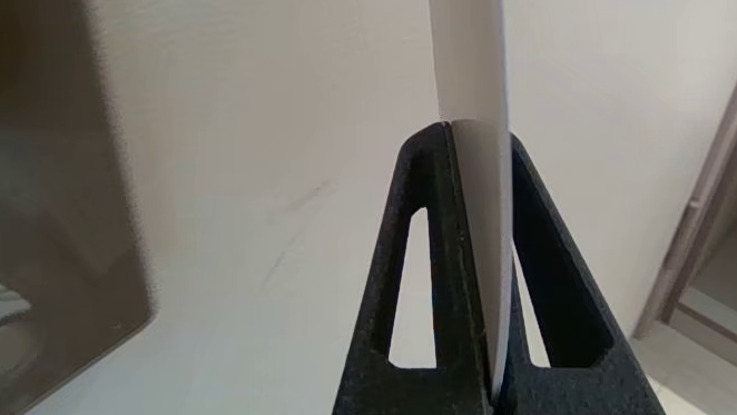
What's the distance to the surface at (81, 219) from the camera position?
Around 17.5cm.
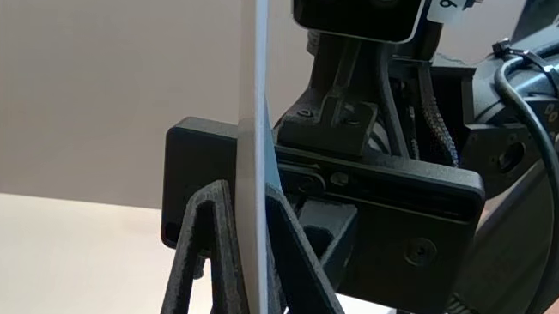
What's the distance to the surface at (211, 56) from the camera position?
Around 99.9cm.
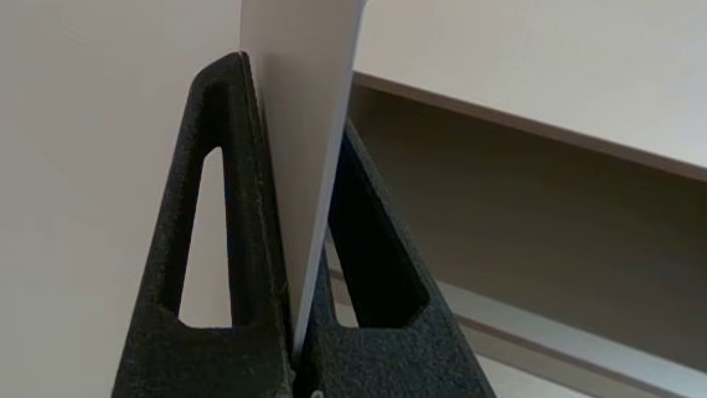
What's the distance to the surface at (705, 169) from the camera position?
Around 85.7cm.
